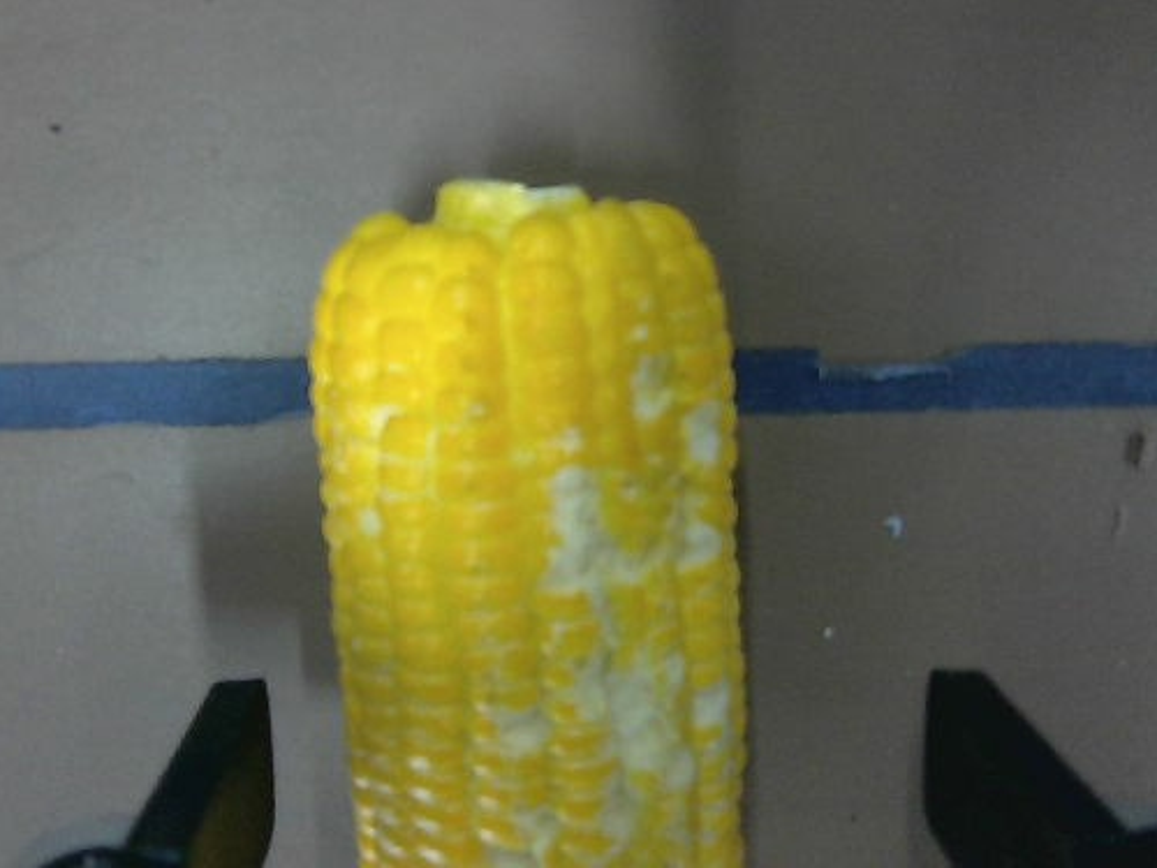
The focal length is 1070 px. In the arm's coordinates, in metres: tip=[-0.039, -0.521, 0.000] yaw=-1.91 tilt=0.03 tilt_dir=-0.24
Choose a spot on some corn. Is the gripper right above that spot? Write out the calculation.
Corn: at (524, 352)
Going straight down, the gripper lands at: (589, 701)
Offset right in the picture ≈ -0.009 m
Offset up in the picture ≈ 0.057 m
Picture right, in the arm's axes = (cos(yaw), sin(yaw)) = (cos(-1.91), sin(-1.91)) = (-0.333, -0.943)
Picture up, in the arm's axes = (-sin(yaw), cos(yaw)) = (0.943, -0.333)
Move = offset right · picture right + offset up · picture up = -0.009 · (-0.333, -0.943) + 0.057 · (0.943, -0.333) = (0.057, -0.010) m
Goal = tip + move = (-0.039, -0.521) + (0.057, -0.010) = (0.018, -0.531) m
Length of the move = √(0.057² + (-0.010)²) = 0.058 m
Lined up (within 0.02 m)? 0.058 ≥ 0.02, so no
